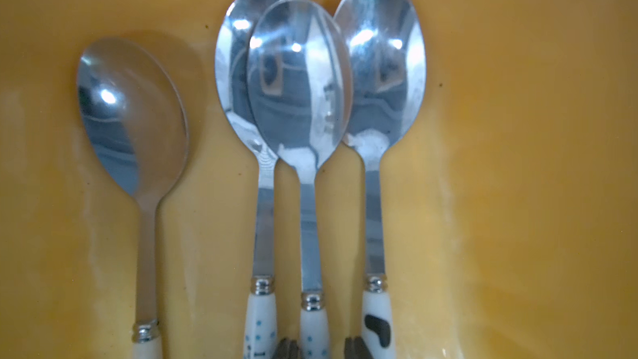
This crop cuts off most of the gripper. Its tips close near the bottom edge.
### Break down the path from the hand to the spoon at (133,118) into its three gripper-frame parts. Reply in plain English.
6.0 cm left, 7.0 cm up and 2.5 cm forward from the fingertips.

